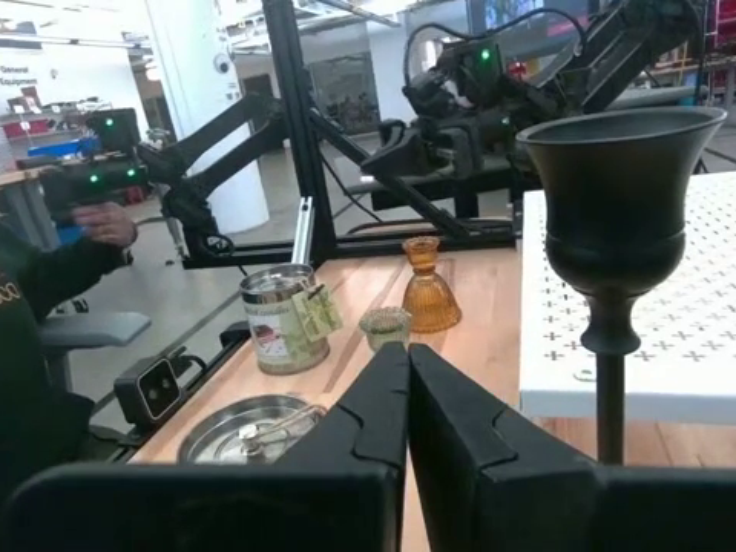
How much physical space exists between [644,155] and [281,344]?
0.428 meters

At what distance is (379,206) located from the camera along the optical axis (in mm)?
921

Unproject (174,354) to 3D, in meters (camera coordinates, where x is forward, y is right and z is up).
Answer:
(0.471, -0.185, -0.075)

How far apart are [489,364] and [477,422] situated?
39.9 cm

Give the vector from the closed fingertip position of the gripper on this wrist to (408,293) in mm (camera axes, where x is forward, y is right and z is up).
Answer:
(433, 35, 0)

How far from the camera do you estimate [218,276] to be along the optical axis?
3587mm

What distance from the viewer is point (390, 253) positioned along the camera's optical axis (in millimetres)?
792

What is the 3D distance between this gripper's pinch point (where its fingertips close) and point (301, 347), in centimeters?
38.4

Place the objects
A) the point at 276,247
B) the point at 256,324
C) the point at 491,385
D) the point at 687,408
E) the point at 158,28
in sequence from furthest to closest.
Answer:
the point at 158,28 → the point at 276,247 → the point at 256,324 → the point at 491,385 → the point at 687,408

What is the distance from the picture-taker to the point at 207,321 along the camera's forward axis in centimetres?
289.1

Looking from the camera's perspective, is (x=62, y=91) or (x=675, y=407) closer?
(x=675, y=407)

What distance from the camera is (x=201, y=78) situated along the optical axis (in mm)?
3819

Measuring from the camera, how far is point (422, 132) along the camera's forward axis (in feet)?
2.031

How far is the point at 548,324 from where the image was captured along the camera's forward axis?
221mm

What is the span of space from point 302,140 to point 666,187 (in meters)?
0.722

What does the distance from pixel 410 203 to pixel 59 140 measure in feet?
12.042

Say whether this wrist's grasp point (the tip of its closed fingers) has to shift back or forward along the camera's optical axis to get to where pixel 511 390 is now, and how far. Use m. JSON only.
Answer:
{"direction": "forward", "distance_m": 0.300}

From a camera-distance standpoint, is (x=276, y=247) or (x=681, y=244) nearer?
(x=681, y=244)

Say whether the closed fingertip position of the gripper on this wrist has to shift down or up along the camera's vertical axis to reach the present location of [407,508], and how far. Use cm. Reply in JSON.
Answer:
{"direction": "down", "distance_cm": 12.5}

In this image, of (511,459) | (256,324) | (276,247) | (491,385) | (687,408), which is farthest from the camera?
(276,247)

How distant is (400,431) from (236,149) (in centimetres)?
83.3

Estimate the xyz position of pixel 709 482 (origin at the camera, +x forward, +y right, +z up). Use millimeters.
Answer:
(35, 24, -15)

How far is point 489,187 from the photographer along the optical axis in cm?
107.1

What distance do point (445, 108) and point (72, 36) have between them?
4706mm

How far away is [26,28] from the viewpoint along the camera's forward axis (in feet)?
12.968

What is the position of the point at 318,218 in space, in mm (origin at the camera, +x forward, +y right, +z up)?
(802, -80, 92)

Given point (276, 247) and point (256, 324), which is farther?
point (276, 247)
